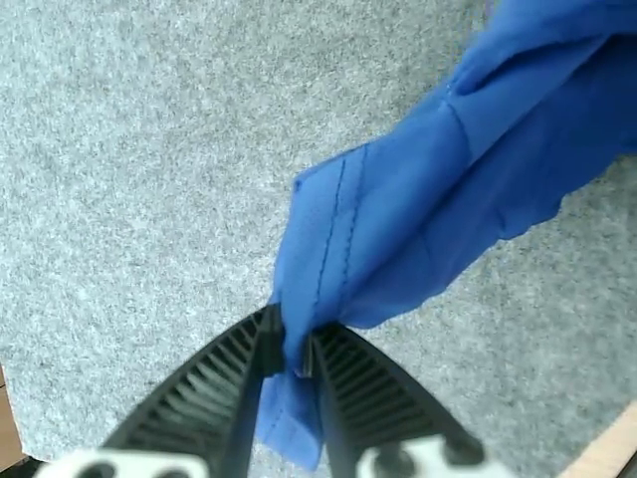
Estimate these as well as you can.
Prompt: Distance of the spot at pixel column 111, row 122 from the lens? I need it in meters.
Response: roughly 0.279 m

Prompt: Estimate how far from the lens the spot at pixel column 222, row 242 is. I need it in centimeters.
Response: roughly 26.1 cm

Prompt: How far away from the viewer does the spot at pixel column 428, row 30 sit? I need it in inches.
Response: roughly 7.8 in

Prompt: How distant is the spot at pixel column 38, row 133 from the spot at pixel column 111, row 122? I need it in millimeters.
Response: roughly 68 mm

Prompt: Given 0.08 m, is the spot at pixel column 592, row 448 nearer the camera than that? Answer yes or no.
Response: no

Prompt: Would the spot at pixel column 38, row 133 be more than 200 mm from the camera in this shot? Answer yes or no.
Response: yes

